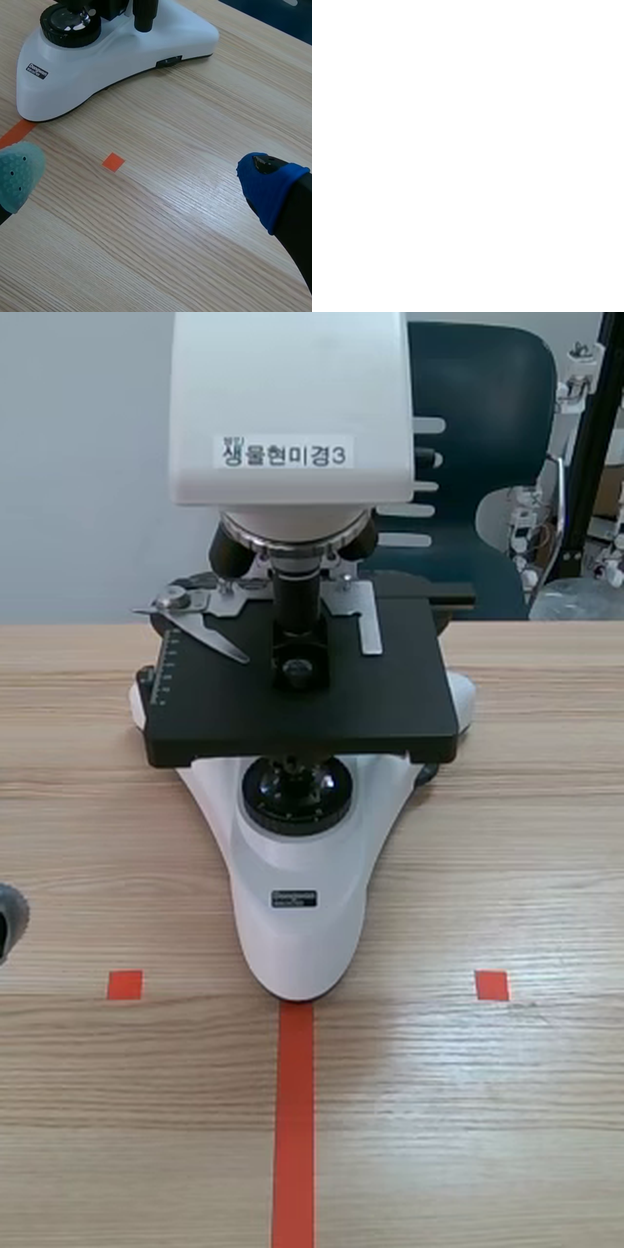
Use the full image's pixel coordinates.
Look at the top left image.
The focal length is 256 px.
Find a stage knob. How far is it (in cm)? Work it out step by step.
Pixel: (145, 13)
Opposite edges: (134, 16), (155, 16)
Size in pixels = 155 - 134 = 21 px
Actual size ~ 2.3 cm
Depth = focal length * actual size / size in pixels = 256 * 2.3 / 21 = 28.0 cm
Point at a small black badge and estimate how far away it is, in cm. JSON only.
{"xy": [39, 71], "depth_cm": 27.2}
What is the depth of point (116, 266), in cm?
25.0
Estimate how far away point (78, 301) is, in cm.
23.2
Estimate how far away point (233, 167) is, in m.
0.32
